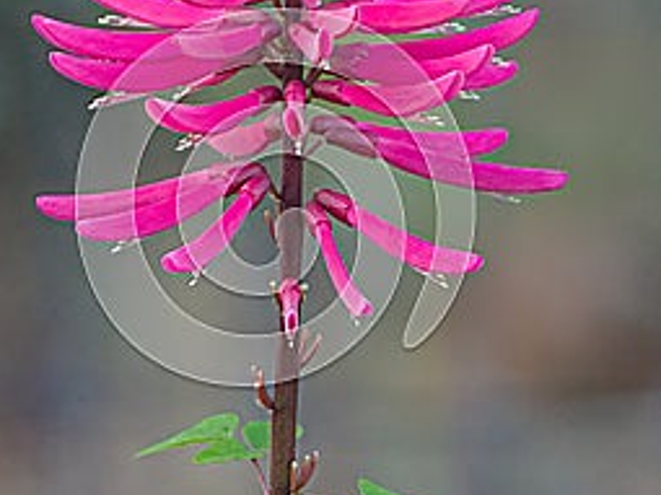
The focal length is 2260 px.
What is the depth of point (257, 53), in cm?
56.6
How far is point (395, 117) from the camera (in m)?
0.572
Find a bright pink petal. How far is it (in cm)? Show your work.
Pixel: (397, 239)
Endpoints: (314, 198), (473, 270)
Size in the image = √((473 − 314)² + (270 − 198)²) = 175 px
Physical size ≈ 4.3 cm
Distance = focal length × physical size ÷ size in the image = 2260 × 4.3 ÷ 175 = 55.5 cm
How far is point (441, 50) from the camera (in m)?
0.568
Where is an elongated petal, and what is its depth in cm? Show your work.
Pixel: (143, 195)
Endpoints: (42, 211), (247, 177)
Size in the image = √((247 − 42)² + (211 − 177)²) = 208 px
Physical size ≈ 5.2 cm
Distance = focal length × physical size ÷ size in the image = 2260 × 5.2 ÷ 208 = 56.5 cm
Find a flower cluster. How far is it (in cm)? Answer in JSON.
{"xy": [294, 34], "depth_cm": 55.9}
